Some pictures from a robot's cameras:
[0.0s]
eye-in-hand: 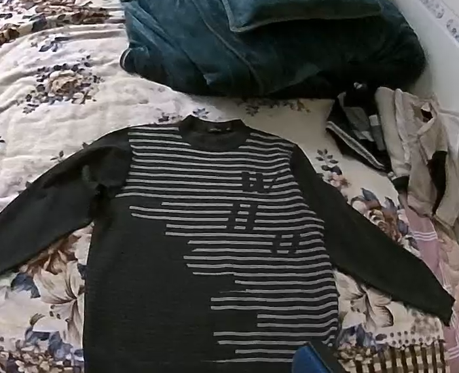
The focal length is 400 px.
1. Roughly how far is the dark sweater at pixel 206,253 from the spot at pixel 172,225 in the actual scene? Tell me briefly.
Roughly 9.4 cm.
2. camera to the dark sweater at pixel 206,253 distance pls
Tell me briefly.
About 81.4 cm.
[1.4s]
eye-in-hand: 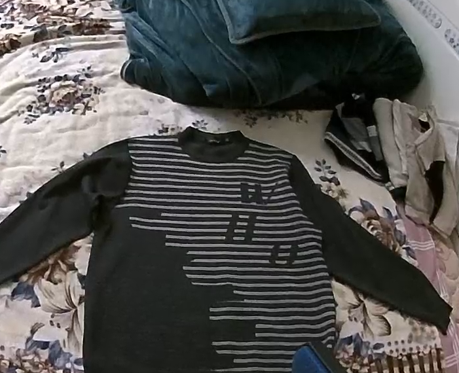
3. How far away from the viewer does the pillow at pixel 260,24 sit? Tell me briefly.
It's 96.6 cm away.
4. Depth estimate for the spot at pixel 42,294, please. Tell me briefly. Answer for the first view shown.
68.5 cm from the camera.
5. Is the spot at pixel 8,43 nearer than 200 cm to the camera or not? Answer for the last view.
Yes
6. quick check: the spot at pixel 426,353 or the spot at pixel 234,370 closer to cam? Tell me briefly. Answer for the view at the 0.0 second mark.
The spot at pixel 234,370.
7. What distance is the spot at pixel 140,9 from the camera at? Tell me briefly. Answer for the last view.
Estimated at 122.9 cm.
